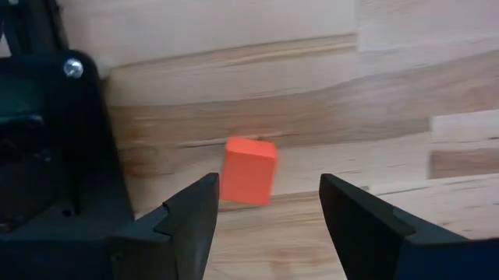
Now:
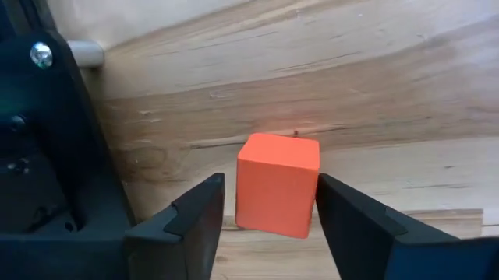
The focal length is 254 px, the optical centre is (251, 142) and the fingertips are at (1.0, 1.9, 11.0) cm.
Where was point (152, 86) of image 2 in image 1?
[153, 98]
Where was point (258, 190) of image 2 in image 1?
[240, 173]
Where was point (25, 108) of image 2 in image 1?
[40, 108]
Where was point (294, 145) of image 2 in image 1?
[260, 144]
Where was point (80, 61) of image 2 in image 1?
[100, 75]
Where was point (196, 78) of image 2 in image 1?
[190, 95]
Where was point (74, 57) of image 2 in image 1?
[98, 72]
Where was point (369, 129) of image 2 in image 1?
[305, 136]
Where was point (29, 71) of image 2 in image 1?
[55, 80]
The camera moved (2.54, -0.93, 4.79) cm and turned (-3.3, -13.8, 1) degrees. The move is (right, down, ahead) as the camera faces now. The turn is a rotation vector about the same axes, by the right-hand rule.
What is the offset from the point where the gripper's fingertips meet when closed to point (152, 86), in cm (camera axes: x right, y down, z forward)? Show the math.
Match in image 1: (153, 98)
Lens distortion: small
With the camera's turn undone = (153, 98) rotated by (3.3, 13.8, -1) degrees = (217, 87)
Shift in x = 217 - 152 = 65 px
Pixels from centre = 217 - 251 = -34 px
Depth = (focal length · move right - pixels from centre · move ahead) / shift = (254 · 2.54 - (-34) · 4.79) / 65 = (645.16 - (-162.86)) / 65 = 808.02 / 65 = 12.4 cm
Right of the camera = (x - centre x) · depth / focal length = (152 - 251) · 12.4 / 254 = -4.8 cm
Down from the camera = (y - centre y) · depth / focal length = (86 - 142) · 12.4 / 254 = -2.7 cm
From the fingertips = (right, down, depth) - fingertips = (-4.8, -2.7, 12.4) - (1.0, 1.9, 11.0) = (-5.8, -4.6, 1.4) cm
Between the fingers? no
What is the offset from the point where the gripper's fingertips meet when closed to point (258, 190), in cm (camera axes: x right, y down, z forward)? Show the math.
Match in image 1: (240, 173)
Lens distortion: small
With the camera's turn undone = (240, 173) rotated by (3.3, 13.8, -1) degrees = (302, 158)
Shift in x = 302 - 258 = 44 px
Pixels from centre = 302 - 251 = 51 px
Depth = (focal length · move right - pixels from centre · move ahead) / shift = (254 · 2.54 - 51 · 4.79) / 44 = (645.16 - 244.29) / 44 = 400.87 / 44 = 9.1 cm
Right of the camera = (x - centre x) · depth / focal length = (258 - 251) · 9.1 / 254 = 0.3 cm
Down from the camera = (y - centre y) · depth / focal length = (190 - 142) · 9.1 / 254 = 1.7 cm
From the fingertips = (right, down, depth) - fingertips = (0.3, 1.7, 9.1) - (1.0, 1.9, 11.0) = (-0.7, -0.2, -1.9) cm
Between the fingers? yes
